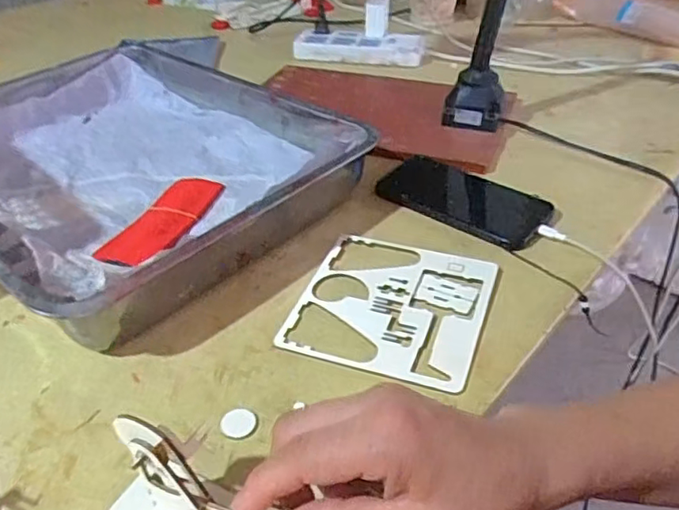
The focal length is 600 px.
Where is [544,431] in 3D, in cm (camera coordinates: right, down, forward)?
(10.2, 8.8, 29.7)

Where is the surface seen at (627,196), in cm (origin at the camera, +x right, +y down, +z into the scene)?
(28.5, -5.8, 59.3)

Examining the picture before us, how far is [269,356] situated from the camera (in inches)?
17.25

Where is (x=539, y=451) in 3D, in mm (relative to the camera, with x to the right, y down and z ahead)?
(94, 93, 282)

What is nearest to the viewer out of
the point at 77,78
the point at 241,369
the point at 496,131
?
the point at 241,369

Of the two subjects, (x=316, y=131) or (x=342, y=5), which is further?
(x=342, y=5)

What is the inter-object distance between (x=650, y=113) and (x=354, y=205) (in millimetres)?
427

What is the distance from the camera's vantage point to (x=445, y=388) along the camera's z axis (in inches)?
15.98

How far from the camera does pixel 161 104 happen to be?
0.76m

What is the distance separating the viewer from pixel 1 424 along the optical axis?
397 mm

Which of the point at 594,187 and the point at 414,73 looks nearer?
the point at 594,187

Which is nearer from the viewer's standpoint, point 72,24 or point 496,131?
point 496,131

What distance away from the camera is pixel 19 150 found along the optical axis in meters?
0.70

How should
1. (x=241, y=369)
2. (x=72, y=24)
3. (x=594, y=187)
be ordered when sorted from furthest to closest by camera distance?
(x=72, y=24) → (x=594, y=187) → (x=241, y=369)

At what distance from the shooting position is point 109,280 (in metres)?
0.41

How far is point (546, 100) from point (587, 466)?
0.60m

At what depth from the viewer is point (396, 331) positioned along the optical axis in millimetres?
449

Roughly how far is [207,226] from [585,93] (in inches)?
21.55

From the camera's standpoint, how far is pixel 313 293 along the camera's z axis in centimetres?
48.5

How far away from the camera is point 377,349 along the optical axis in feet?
1.43

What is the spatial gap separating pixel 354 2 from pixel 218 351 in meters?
0.88

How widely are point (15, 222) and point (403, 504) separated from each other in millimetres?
456

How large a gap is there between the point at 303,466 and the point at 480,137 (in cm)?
50.0
